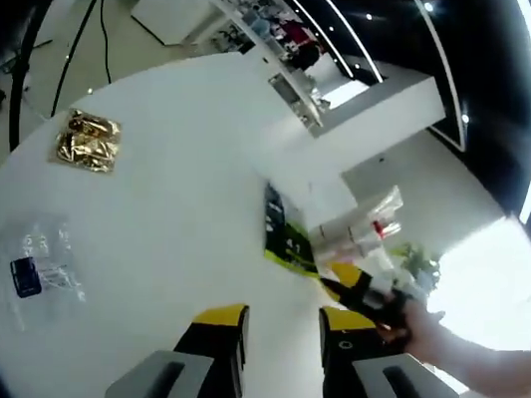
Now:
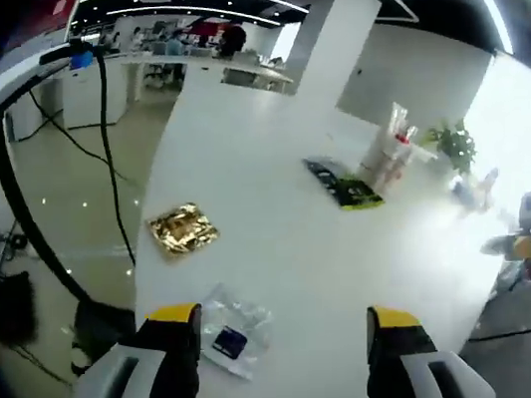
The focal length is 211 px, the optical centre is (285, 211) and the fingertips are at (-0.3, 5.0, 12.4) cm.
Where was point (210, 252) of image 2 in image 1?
[89, 180]
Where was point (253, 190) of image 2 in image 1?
[189, 164]
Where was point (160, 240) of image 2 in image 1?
[65, 133]
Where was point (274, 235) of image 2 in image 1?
[163, 219]
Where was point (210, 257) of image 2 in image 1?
[85, 185]
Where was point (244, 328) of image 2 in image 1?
[45, 276]
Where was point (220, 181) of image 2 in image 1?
[168, 132]
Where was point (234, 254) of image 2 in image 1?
[105, 202]
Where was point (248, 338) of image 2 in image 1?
[43, 290]
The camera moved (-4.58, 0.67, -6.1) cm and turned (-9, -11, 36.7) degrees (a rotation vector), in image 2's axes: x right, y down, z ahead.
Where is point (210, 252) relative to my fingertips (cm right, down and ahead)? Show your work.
In image 1: (89, 180)
Lens distortion: too large to triangulate
Depth ≈ 19.5 cm
Right of the camera ≈ -7.4 cm
Down from the camera ≈ 4.0 cm
Offset = (right, down, depth) - fingertips = (-7.4, 4.0, 19.5) - (-0.3, 5.0, 12.4) = (-7.1, -1.0, 7.1) cm
Would closing now pinch that exact spot? no
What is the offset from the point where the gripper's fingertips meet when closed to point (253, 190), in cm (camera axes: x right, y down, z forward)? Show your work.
In image 1: (189, 164)
Lens distortion: too large to triangulate
Depth ≈ 29.0 cm
Right of the camera ≈ -4.5 cm
Down from the camera ≈ -3.0 cm
Offset = (right, down, depth) - fingertips = (-4.5, -3.0, 29.0) - (-0.3, 5.0, 12.4) = (-4.2, -8.0, 16.6) cm
Would closing now pinch that exact spot? no
